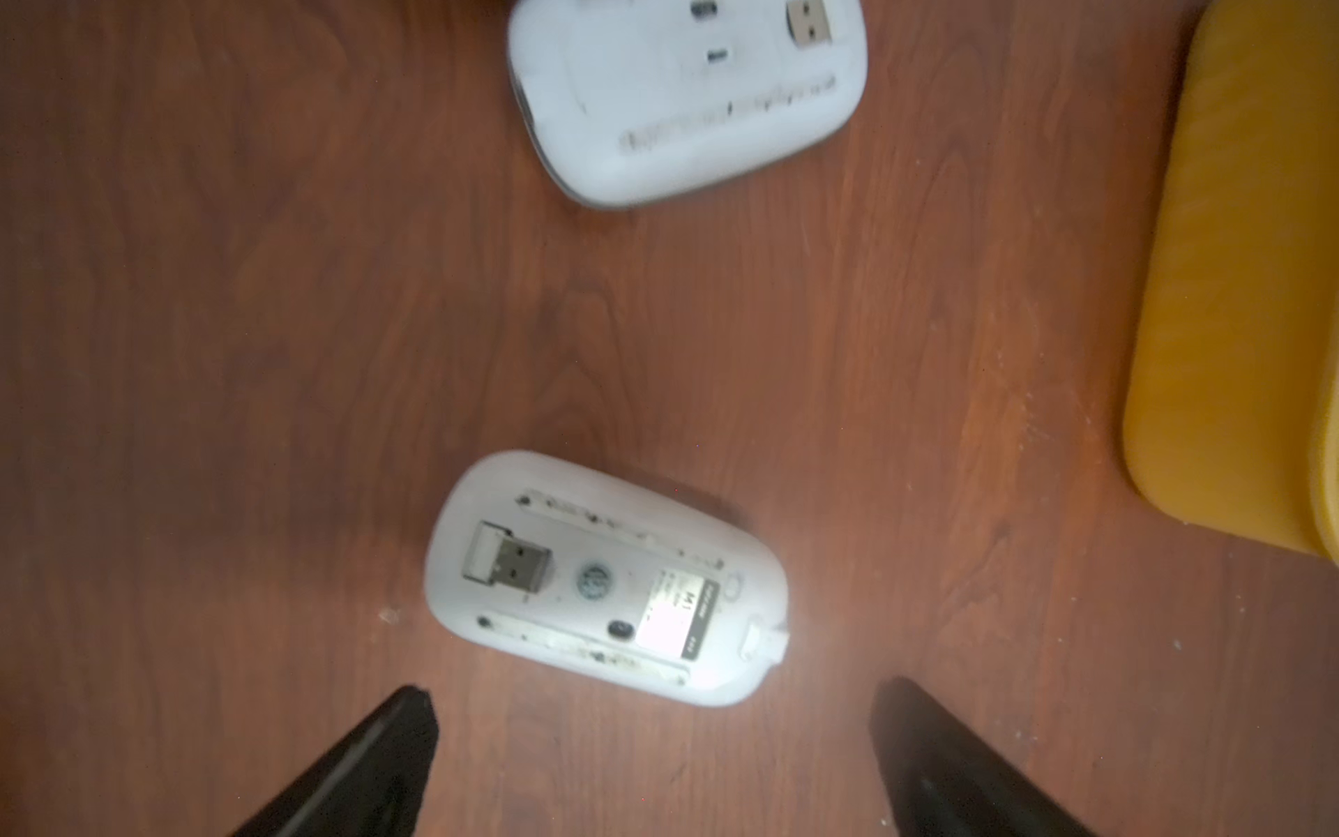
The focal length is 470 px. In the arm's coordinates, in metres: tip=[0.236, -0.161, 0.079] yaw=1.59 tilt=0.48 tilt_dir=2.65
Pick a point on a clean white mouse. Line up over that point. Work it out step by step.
Clean white mouse: pixel (579, 573)
Going straight down, the gripper lands at: (625, 605)
Error right in the image ≈ -0.013 m
Error up in the image ≈ 0.010 m
Image right, in the arm's axes = (cos(yaw), sin(yaw)) = (cos(1.59), sin(1.59)) = (-0.019, 1.000)
Image up, in the arm's axes = (-sin(yaw), cos(yaw)) = (-1.000, -0.019)
Move = error right × image right + error up × image up = -0.013 × (-0.019, 1.000) + 0.010 × (-1.000, -0.019) = (-0.010, -0.013) m
Target = tip + move = (0.236, -0.161) + (-0.010, -0.013) = (0.226, -0.174) m
Length of the move = √((-0.010)² + (-0.013)²) = 0.016 m
Lined up already (within 0.02 m)? 0.016 < 0.02, so yes
